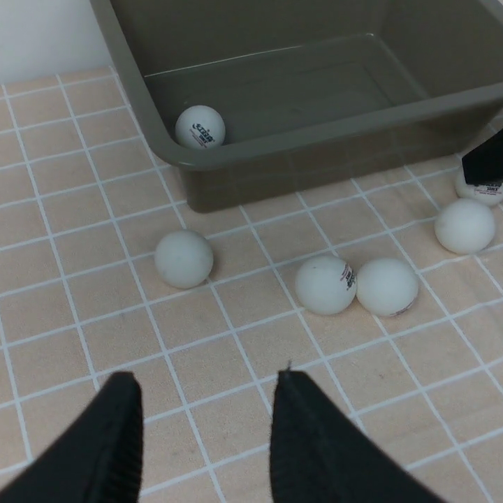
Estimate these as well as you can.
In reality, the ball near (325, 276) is 3.9 centimetres wide.
